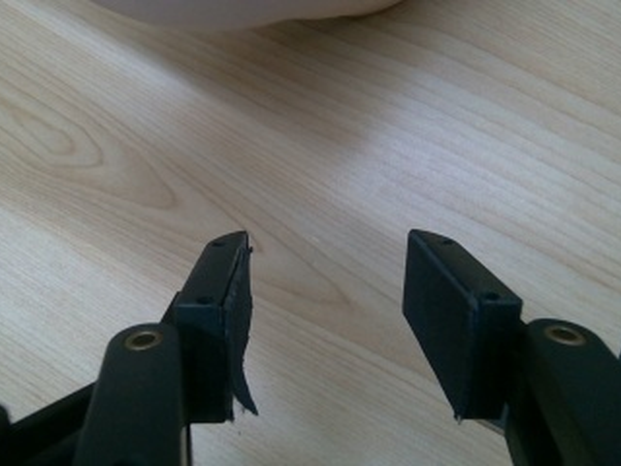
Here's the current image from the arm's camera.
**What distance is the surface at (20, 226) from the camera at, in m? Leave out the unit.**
0.164

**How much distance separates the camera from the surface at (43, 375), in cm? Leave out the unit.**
15.4

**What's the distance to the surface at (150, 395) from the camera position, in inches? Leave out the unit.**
2.2

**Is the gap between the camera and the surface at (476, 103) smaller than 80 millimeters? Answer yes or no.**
no

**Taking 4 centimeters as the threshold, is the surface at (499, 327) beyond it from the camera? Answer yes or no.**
yes

